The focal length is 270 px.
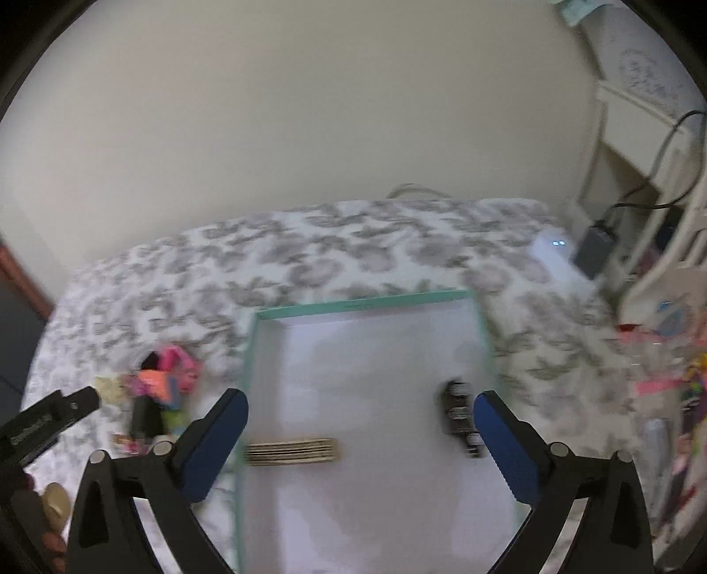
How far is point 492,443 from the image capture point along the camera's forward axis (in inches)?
3.29

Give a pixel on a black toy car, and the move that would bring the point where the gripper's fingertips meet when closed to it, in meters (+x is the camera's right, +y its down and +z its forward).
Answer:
(460, 413), offset (0.080, 0.045, 0.067)

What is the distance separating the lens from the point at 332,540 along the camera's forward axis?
17.0 cm

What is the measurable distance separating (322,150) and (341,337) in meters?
0.31

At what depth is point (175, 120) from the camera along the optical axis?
309 millimetres

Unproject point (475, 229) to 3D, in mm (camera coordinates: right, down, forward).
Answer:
(173, -121, 364)

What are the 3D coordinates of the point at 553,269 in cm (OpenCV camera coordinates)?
(26.8, -5.7, 30.0)

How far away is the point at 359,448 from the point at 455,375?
11.4cm

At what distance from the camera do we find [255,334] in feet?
0.89

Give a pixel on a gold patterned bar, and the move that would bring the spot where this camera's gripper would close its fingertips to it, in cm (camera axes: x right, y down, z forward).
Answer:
(292, 451), offset (-5.8, 8.3, 7.7)

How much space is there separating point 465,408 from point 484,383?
53mm

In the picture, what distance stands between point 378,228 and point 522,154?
0.31m

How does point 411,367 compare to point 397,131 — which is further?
point 397,131

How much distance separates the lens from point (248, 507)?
7.47 inches

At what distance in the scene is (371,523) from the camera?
17.7cm

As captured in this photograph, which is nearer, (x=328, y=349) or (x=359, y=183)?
(x=328, y=349)

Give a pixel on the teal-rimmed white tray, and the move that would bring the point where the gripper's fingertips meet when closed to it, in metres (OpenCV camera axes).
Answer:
(363,303), offset (0.003, -0.045, 0.147)

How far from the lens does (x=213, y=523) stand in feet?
0.58

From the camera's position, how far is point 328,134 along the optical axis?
36.7 centimetres

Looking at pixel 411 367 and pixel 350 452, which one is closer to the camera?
pixel 350 452

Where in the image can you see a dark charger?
[597,250]
